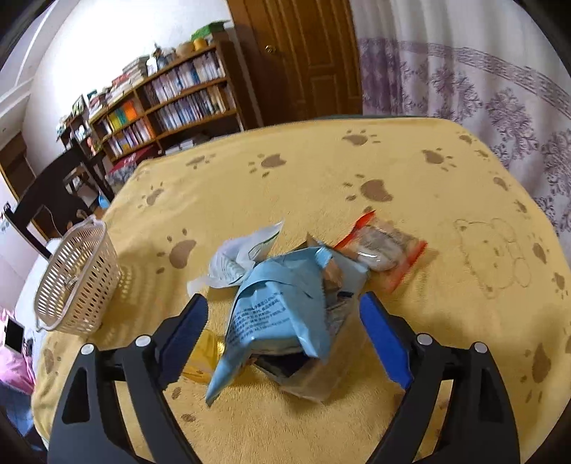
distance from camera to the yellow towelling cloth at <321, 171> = 297 mm
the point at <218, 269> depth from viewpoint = 177 mm
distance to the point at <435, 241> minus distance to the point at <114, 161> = -1576 mm
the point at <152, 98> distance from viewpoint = 1300 mm
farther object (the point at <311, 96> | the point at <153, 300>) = the point at <311, 96>
